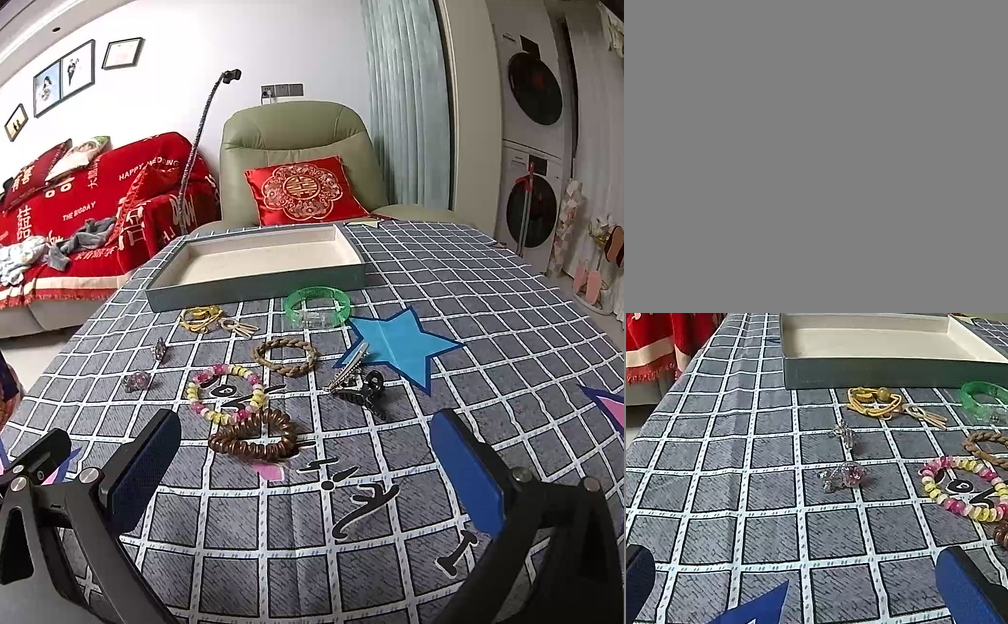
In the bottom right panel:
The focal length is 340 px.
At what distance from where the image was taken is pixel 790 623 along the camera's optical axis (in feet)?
0.525

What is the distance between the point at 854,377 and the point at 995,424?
15.5cm

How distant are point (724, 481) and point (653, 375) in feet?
2.863

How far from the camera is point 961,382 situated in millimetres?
357

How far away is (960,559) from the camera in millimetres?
98

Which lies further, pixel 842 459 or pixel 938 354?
pixel 938 354

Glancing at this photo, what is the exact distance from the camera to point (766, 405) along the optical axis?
12.72 inches

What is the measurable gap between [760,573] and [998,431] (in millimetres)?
260

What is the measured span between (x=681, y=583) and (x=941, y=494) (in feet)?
0.576

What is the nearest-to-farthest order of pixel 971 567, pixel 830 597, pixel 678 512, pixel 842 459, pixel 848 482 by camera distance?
pixel 971 567
pixel 830 597
pixel 678 512
pixel 848 482
pixel 842 459

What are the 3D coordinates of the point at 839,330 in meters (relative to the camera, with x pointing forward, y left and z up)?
(0.495, -0.037, 0.213)

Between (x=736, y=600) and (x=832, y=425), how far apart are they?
17.6 cm

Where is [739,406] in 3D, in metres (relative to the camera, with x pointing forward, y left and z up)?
(0.321, 0.076, 0.061)

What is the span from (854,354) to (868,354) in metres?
0.019

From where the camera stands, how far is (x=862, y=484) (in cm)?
24.1

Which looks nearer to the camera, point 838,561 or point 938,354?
point 838,561

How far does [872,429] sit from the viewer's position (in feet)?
0.957

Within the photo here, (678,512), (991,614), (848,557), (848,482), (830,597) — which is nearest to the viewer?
(991,614)

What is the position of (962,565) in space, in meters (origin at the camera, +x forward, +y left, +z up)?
(0.095, -0.045, -0.030)

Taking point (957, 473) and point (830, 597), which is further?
point (957, 473)

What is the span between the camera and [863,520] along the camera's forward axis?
0.214m

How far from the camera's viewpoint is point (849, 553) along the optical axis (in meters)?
0.195

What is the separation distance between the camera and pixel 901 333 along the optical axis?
1.639ft
